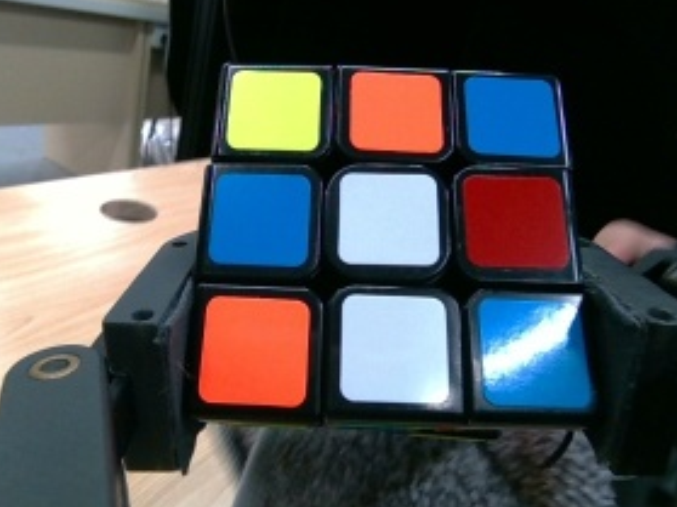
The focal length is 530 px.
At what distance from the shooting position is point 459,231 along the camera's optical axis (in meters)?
0.086

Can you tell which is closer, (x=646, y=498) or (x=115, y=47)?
(x=646, y=498)

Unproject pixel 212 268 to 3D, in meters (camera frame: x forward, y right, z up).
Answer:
(0.085, -0.021, -0.002)

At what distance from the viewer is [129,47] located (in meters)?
1.738

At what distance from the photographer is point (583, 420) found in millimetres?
78

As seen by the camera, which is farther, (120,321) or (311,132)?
(311,132)

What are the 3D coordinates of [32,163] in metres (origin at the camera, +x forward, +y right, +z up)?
(2.032, -1.208, 0.355)

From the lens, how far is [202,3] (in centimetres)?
142.4

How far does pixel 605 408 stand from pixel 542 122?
0.048 meters

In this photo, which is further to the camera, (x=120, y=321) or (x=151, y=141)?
(x=151, y=141)

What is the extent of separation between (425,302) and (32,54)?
1757 mm

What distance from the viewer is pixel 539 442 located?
136 mm

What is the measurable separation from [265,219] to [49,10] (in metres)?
1.749

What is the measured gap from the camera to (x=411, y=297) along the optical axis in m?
0.083

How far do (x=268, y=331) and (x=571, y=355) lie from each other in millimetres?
47

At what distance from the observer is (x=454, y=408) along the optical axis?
7.8cm

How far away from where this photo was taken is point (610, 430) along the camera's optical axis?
76 millimetres

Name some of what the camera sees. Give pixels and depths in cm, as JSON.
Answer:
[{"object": "puzzle cube", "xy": [391, 238], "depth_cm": 8.6}]
